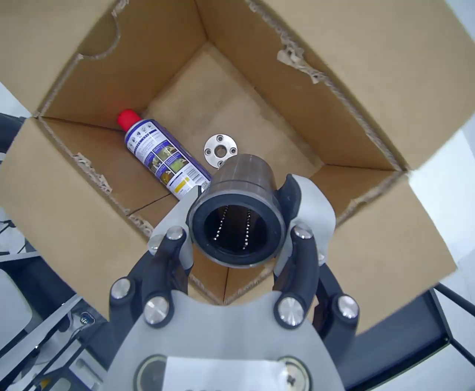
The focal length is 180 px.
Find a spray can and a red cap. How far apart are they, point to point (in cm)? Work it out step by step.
Spray can: pixel (152, 144), depth ≈ 26.3 cm
Red cap: pixel (127, 117), depth ≈ 27.8 cm
Difference in the image plane ≈ 6.8 cm
Depth difference = 27.8 - 26.3 = 1.5 cm
Straight-line distance = sqrt(difference in the image plane^2 + depth difference^2) = sqrt(6.8^2 + 1.5^2) = 7.0 cm
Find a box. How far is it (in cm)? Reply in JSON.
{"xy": [345, 94], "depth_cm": 14.5}
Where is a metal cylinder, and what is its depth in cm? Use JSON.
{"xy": [236, 224], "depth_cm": 11.6}
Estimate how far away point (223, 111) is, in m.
0.301
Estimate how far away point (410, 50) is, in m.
0.127
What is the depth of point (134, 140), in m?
0.264
